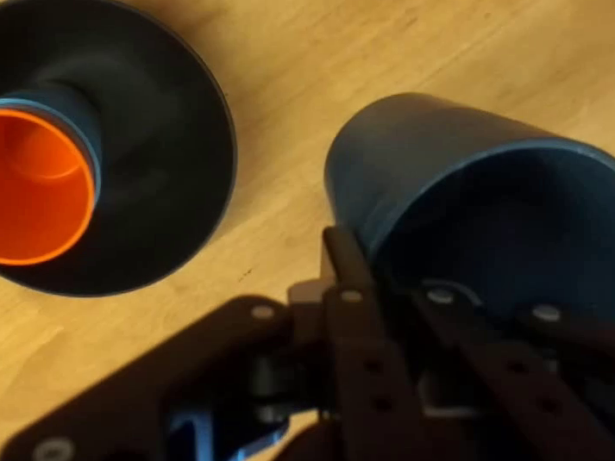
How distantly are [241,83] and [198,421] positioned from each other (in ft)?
1.004

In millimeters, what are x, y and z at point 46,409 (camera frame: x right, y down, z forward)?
(-199, 137, 471)

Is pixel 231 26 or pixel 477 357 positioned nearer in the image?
pixel 477 357

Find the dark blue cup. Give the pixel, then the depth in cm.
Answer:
[403,155], 17.0 cm

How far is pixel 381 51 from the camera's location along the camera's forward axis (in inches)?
15.36

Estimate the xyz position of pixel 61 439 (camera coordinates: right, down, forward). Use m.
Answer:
(-0.034, 0.029, 0.086)

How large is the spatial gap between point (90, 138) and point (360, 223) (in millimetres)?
190

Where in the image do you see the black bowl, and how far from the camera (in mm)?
(156, 173), 397 mm

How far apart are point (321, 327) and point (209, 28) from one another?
0.941 ft

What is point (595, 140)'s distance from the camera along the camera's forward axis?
44.1 centimetres

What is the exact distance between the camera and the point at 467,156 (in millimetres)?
150

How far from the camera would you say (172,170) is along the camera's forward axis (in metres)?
0.392

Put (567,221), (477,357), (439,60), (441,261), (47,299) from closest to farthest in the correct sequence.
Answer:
(477,357) < (567,221) < (441,261) < (439,60) < (47,299)

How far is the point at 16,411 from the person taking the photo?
46.7cm

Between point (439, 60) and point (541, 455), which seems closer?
point (541, 455)

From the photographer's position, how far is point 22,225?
0.321m

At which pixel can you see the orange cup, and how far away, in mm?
(11,190), 342 mm

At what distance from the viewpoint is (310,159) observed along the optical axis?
415mm

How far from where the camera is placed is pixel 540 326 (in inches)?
4.87

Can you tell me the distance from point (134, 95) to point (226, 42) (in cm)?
6.5
